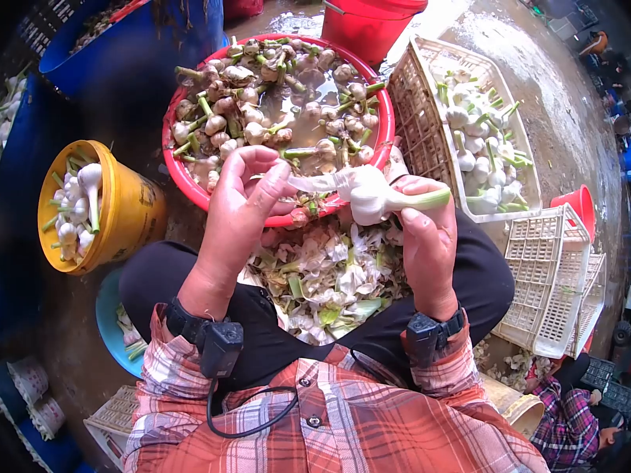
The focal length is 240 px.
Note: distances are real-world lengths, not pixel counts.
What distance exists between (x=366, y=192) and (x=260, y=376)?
32.2 cm

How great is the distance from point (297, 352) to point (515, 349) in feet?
3.75

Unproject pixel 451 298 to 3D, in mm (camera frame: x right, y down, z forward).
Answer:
(160, 73, 247)

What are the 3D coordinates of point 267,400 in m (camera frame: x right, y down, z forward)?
(-0.056, 0.189, 0.230)

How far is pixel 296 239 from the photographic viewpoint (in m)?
0.63

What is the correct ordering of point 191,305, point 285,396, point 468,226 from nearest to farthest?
1. point 191,305
2. point 285,396
3. point 468,226

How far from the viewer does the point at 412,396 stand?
0.19 metres

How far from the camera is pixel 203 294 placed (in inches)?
8.22

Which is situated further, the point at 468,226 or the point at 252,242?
the point at 468,226

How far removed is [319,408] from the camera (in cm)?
19.9

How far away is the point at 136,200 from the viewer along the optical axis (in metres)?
0.47

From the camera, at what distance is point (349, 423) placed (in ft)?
0.57

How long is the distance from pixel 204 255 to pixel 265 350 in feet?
0.70

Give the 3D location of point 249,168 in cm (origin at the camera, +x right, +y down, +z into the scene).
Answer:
(-7.5, -7.8, 26.3)

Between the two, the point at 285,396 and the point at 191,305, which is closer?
the point at 191,305

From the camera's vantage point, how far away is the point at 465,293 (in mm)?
305

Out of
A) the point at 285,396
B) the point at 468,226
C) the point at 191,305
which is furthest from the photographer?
the point at 468,226

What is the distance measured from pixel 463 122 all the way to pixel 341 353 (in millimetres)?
559

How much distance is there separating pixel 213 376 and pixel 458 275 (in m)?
0.36

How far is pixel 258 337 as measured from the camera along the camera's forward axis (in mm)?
342

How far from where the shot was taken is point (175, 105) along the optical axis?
0.51 metres

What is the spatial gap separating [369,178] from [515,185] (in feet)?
2.08
